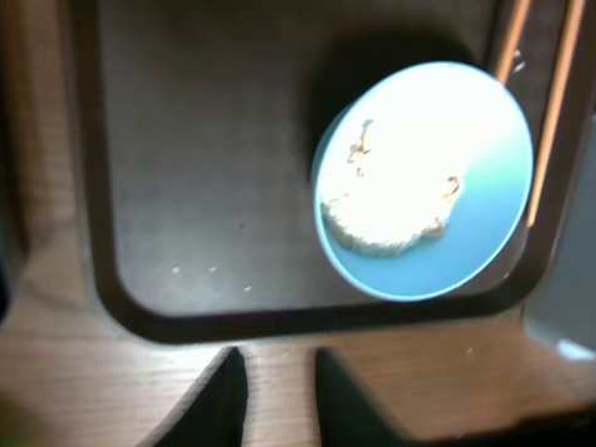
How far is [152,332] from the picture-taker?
229 millimetres

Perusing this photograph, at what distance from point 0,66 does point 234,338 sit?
0.606 feet

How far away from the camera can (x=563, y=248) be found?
0.283 meters

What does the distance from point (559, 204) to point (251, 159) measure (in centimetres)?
20.8

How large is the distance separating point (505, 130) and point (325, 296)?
13.9 centimetres

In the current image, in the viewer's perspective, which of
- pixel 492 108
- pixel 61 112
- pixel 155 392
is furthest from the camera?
pixel 155 392

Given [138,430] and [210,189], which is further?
[138,430]

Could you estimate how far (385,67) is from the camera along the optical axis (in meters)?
0.228

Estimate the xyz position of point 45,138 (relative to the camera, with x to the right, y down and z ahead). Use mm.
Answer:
(-125, -42, 192)

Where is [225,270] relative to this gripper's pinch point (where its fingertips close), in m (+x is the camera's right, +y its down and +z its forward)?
(-0.037, -0.006, 0.141)

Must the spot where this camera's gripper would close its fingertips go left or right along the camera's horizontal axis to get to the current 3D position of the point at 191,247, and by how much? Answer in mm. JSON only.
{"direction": "left", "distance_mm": 54}

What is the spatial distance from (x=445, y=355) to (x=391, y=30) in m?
0.229

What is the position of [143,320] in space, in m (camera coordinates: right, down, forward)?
(-0.090, 0.056, 0.228)

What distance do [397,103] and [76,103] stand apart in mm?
163

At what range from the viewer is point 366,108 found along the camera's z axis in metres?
0.218

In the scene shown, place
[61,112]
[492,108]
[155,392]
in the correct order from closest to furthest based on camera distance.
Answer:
[61,112], [492,108], [155,392]

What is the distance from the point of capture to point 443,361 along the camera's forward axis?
308 millimetres

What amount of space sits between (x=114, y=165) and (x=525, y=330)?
316 millimetres

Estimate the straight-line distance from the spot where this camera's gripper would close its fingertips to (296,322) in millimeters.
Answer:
161

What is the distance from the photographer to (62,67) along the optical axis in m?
0.185

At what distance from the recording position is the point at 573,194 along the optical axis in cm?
27.3

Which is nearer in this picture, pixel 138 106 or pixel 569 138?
pixel 138 106

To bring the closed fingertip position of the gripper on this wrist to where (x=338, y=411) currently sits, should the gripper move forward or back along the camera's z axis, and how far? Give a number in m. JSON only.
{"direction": "back", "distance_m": 0.017}

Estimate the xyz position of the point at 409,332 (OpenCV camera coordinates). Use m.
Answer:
(0.078, 0.077, 0.290)

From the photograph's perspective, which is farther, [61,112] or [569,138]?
[569,138]

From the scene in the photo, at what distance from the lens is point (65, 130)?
0.634ft

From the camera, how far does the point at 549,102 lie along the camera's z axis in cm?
26.3
